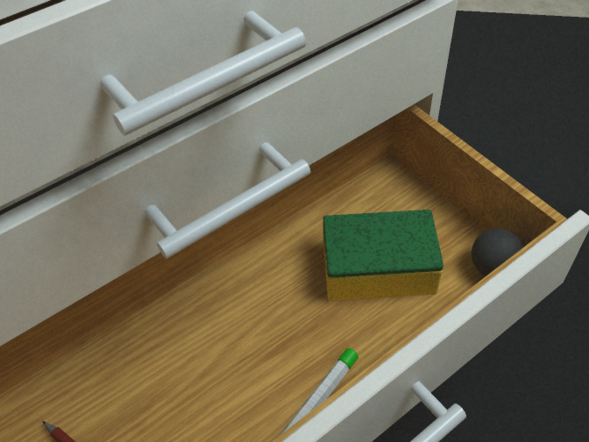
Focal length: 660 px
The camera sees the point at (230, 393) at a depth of 18.3 inches.
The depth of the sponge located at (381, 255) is 19.1 inches.
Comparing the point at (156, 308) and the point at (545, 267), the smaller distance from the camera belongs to the point at (545, 267).
